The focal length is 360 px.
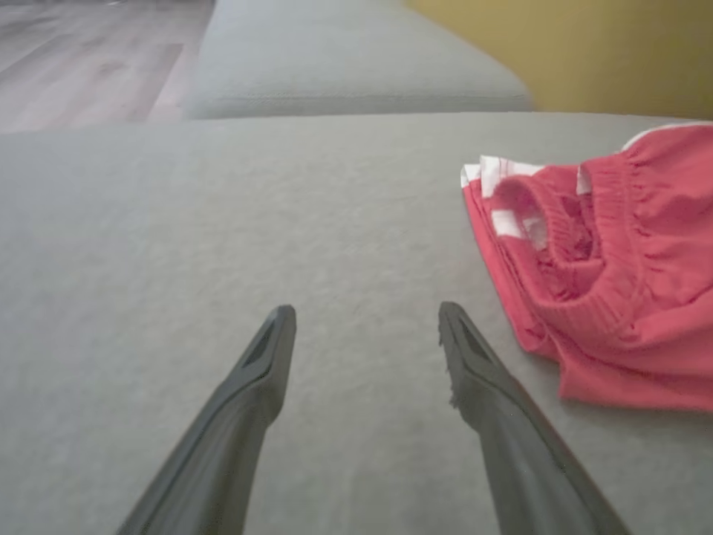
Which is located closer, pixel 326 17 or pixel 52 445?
pixel 52 445

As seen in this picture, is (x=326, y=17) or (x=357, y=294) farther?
(x=326, y=17)

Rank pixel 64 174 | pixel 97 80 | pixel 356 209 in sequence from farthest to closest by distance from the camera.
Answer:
1. pixel 97 80
2. pixel 64 174
3. pixel 356 209

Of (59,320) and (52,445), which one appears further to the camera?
(59,320)

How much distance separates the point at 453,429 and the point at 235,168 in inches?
8.43

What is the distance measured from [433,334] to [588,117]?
0.36 meters

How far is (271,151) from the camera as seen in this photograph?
277mm

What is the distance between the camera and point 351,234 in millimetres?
203

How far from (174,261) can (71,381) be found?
6.9cm

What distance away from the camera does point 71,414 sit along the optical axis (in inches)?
5.06

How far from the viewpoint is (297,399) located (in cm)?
13.6

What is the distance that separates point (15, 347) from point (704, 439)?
28.1cm

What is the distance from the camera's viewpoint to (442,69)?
0.57 m

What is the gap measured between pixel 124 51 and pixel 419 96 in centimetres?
192.5

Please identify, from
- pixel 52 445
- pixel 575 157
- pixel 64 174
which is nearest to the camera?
pixel 52 445

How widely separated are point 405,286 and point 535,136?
23.2 cm

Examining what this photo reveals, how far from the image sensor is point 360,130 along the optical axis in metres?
0.31

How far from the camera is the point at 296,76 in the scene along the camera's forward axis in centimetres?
51.6

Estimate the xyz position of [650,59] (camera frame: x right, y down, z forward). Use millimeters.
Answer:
(420, -299, 502)

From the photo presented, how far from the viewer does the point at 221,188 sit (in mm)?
234

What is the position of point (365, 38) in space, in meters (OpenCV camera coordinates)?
(0.016, -0.383, 0.615)

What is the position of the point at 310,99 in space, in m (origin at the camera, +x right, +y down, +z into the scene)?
(-0.062, -0.231, 0.507)

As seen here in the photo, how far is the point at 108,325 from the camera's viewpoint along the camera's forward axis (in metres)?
0.15
